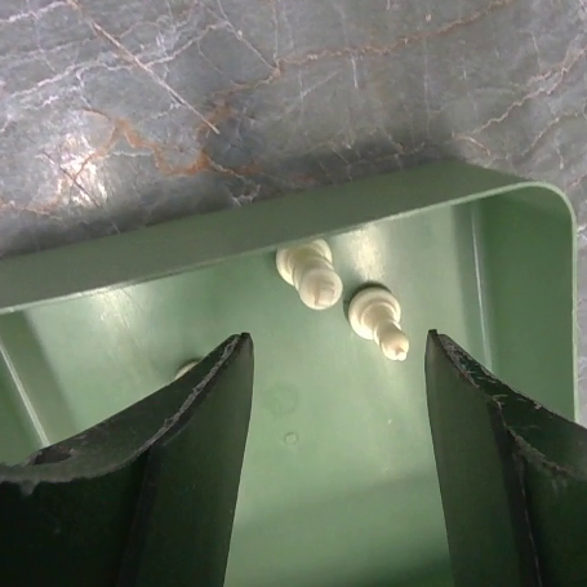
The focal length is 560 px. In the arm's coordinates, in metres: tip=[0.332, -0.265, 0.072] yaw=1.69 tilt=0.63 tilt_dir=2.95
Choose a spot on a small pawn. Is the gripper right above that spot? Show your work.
Small pawn: at (372, 308)
Going straight down, the gripper lands at: (304, 284)
Offset right in the picture ≈ 0.023 m
Offset up in the picture ≈ -0.008 m
Picture right, in the arm's axes = (cos(yaw), sin(yaw)) = (cos(1.69), sin(1.69)) = (-0.119, 0.993)
Picture up, in the arm's axes = (-sin(yaw), cos(yaw)) = (-0.993, -0.119)
Move = offset right × picture right + offset up × picture up = 0.023 × (-0.119, 0.993) + (-0.008) × (-0.993, -0.119) = (0.005, 0.024) m
New position = tip + move = (0.332, -0.265) + (0.005, 0.024) = (0.337, -0.241) m
Distance to move = √(0.005² + 0.024²) = 0.025 m
Lined up (within 0.02 m)? 0.025 ≥ 0.02, so no
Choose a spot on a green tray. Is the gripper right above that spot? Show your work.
Green tray: at (65, 332)
Going straight down, the gripper lands at: (304, 284)
Offset right in the picture ≈ -0.083 m
Offset up in the picture ≈ -0.011 m
Picture right, in the arm's axes = (cos(yaw), sin(yaw)) = (cos(1.69), sin(1.69)) = (-0.119, 0.993)
Picture up, in the arm's axes = (-sin(yaw), cos(yaw)) = (-0.993, -0.119)
Move = offset right × picture right + offset up × picture up = -0.083 × (-0.119, 0.993) + (-0.011) × (-0.993, -0.119) = (0.021, -0.081) m
New position = tip + move = (0.332, -0.265) + (0.021, -0.081) = (0.353, -0.346) m
Distance to move = √(0.021² + (-0.081)²) = 0.084 m
Lined up (within 0.02 m)? 0.084 ≥ 0.02, so no
